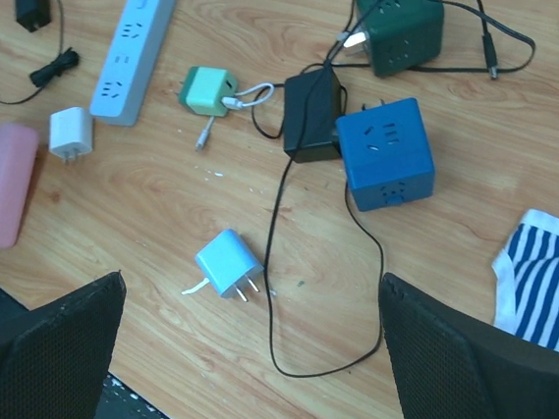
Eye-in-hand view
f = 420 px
### Flicking between left and right images of a stereo camera here, which would appear to jump less: the white charger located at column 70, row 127 or the blue cube socket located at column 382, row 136?
The white charger

### To switch this shot from landscape to portrait, suppose you rotate it a quarter turn to the right, clockwise. Would the white charger then sit above or below the black adapter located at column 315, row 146?
Above

### Drag the white charger horizontally toward the nearest side edge of the frame. Which of its sides is at the back, right or left?
Right

### If a depth map placed the white charger at the distance where the blue cube socket really is, would the mapped distance for the white charger be too high or too low?
Too low

